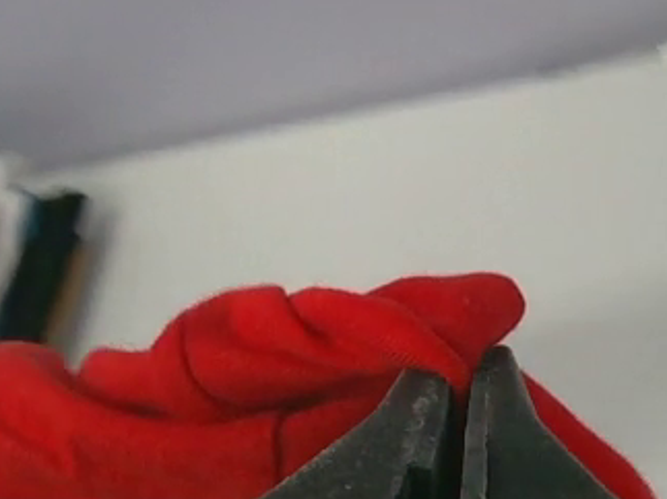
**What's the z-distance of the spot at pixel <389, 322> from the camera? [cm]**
About 14 centimeters

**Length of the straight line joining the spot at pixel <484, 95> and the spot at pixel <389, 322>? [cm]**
About 58 centimeters

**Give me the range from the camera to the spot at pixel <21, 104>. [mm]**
About 822 millimeters

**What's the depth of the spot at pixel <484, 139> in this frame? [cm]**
About 67 centimeters

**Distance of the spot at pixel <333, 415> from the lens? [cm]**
About 15 centimeters

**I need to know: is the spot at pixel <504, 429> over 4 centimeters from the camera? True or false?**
True

